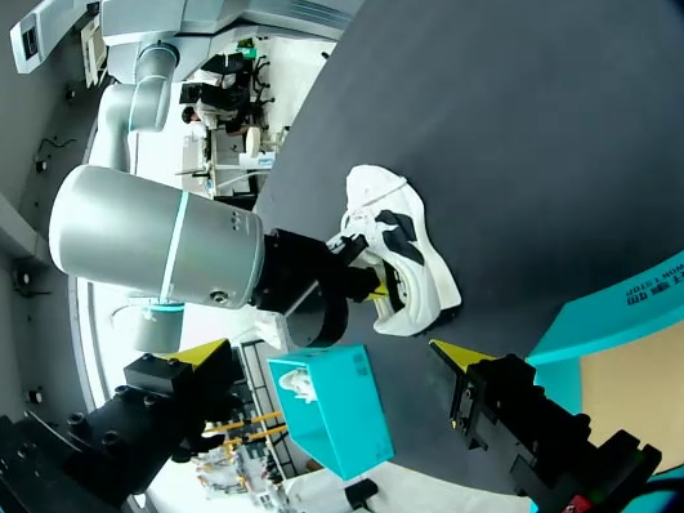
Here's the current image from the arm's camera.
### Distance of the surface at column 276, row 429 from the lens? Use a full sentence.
The range from the camera to the surface at column 276, row 429 is 2.267 metres.

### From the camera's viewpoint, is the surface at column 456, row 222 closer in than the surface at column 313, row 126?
Yes.

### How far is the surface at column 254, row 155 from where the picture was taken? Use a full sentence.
The camera is separated from the surface at column 254, row 155 by 2.747 metres.

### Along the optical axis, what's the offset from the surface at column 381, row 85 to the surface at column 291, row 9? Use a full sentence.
The additional distance from the camera to the surface at column 291, row 9, beyond the surface at column 381, row 85, is 0.141 metres.

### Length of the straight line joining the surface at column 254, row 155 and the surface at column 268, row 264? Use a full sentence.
A string stretched from the surface at column 254, row 155 to the surface at column 268, row 264 would measure 2.886 metres.

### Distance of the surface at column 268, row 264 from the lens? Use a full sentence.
The distance between the lens and the surface at column 268, row 264 is 0.242 metres.

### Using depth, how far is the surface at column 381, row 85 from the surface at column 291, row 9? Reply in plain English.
Straight-line distance, the surface at column 381, row 85 to the surface at column 291, row 9: 0.511 metres.

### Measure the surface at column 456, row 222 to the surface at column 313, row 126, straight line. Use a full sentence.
Measured in 3D, the distance from the surface at column 456, row 222 to the surface at column 313, row 126 is 0.476 metres.

